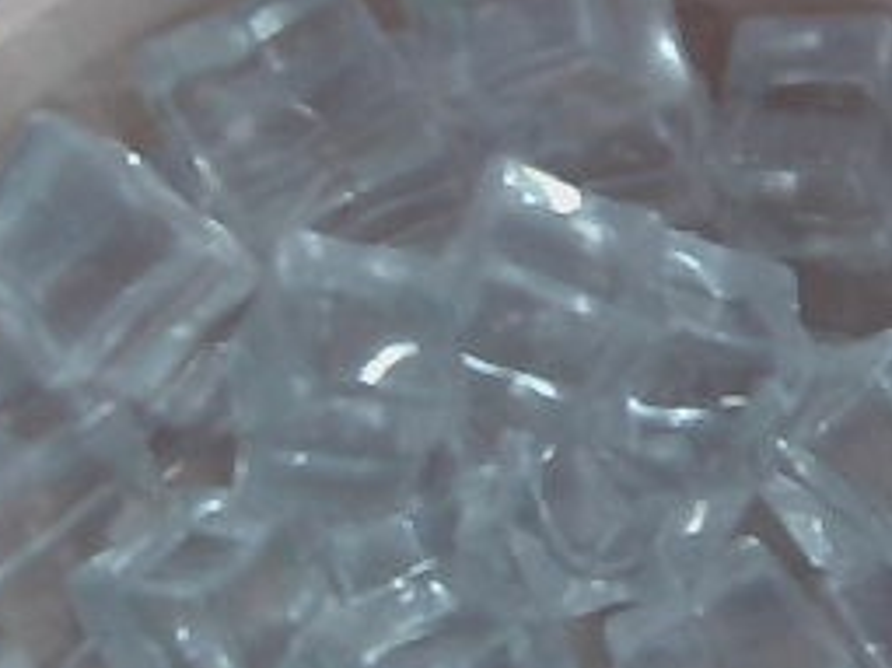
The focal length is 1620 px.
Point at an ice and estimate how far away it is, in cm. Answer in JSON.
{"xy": [78, 253], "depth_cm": 17.0}
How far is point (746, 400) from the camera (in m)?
0.19
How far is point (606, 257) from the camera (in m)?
0.18
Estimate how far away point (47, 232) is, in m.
0.17
